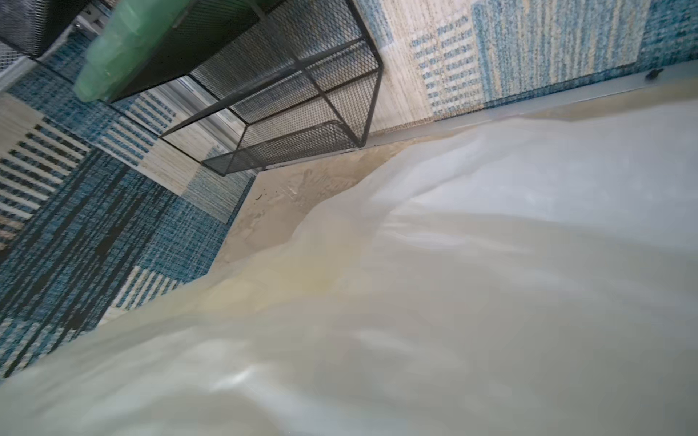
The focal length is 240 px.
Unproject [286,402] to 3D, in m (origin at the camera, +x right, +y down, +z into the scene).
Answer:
(-0.034, 0.100, 0.141)

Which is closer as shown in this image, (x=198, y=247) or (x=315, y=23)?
(x=315, y=23)

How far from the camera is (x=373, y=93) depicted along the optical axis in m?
0.303

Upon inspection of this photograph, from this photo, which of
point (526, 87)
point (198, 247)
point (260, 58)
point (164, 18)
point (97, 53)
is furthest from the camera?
point (198, 247)

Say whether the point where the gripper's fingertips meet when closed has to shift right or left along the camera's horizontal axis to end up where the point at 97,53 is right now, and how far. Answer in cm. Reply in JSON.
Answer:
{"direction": "left", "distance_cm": 22.7}

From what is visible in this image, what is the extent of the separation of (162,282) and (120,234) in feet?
0.357

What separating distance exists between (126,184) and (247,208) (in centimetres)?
20.7

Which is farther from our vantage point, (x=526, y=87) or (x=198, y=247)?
(x=198, y=247)

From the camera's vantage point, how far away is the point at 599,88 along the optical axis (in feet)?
0.834

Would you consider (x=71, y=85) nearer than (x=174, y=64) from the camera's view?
No

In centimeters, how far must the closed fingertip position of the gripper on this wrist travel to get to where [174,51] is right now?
32.5

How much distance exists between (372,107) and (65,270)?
52.0 centimetres

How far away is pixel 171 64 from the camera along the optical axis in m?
0.306

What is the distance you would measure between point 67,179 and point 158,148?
0.449 ft

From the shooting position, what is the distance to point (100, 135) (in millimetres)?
415

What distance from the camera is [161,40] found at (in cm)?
21.1

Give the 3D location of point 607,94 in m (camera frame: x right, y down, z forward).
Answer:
(0.265, -0.114, 0.246)

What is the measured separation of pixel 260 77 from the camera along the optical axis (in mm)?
400

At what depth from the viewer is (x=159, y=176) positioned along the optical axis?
47.9 cm

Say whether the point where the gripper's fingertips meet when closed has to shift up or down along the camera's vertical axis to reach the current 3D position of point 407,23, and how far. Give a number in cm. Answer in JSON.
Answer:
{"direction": "up", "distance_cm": 25.6}

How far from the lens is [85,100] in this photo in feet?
0.986

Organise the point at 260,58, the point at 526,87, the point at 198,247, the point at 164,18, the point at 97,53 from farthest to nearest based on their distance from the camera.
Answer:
the point at 198,247, the point at 260,58, the point at 526,87, the point at 97,53, the point at 164,18

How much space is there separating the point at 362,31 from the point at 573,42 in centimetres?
21.7

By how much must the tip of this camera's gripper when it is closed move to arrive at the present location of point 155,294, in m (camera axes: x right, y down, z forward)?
(-0.366, 0.091, 0.376)

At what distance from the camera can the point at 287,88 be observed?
1.332 feet

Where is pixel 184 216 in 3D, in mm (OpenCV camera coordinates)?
(-337, 2, 512)

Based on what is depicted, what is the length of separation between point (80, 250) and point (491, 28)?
25.46 inches
